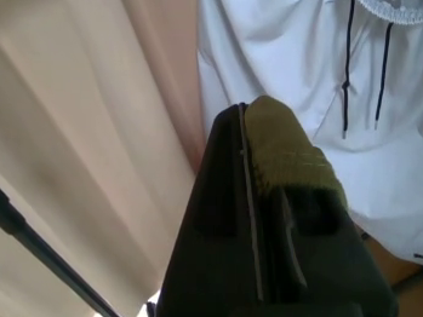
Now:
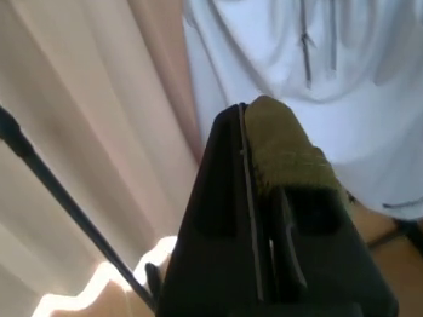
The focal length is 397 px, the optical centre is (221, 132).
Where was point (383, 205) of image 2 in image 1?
[415, 254]
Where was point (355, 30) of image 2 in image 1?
[406, 78]
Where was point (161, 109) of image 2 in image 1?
[170, 151]
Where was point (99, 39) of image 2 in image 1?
[101, 79]
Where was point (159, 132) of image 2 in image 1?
[166, 174]
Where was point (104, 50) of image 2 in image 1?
[107, 90]
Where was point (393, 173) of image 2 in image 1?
out of view
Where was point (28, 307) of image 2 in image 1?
out of view
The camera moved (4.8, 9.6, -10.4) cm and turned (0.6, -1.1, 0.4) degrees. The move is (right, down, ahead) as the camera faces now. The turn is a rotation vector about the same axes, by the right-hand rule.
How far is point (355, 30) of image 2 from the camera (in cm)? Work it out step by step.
Match in image 1: (406, 78)
Lens distortion: small
With the camera's turn undone = (406, 78) rotated by (-0.6, 1.1, -0.4) degrees = (415, 80)
Shift in x = 415 - 355 = 60 px
Pixels from centre = 415 - 221 = 194 px
Depth = (focal length * move right - pixels from centre * move ahead) / shift = (397 * 4.8 - 194 * (-10.4)) / 60 = (1905.6 - (-2017.6)) / 60 = 3923.2 / 60 = 65.4 cm
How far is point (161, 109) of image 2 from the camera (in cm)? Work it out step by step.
Match in image 1: (170, 151)
Lens distortion: small
With the camera's turn undone = (170, 151) rotated by (-0.6, 1.1, -0.4) degrees = (178, 155)
Shift in y = 155 - 109 = 46 px
Pixels from centre = 155 - 132 = 23 px
Depth = (focal length * move down - pixels from centre * move ahead) / shift = (397 * 9.6 - 23 * (-10.4)) / 46 = (3811.2 - (-239.2)) / 46 = 4050.4 / 46 = 88.1 cm
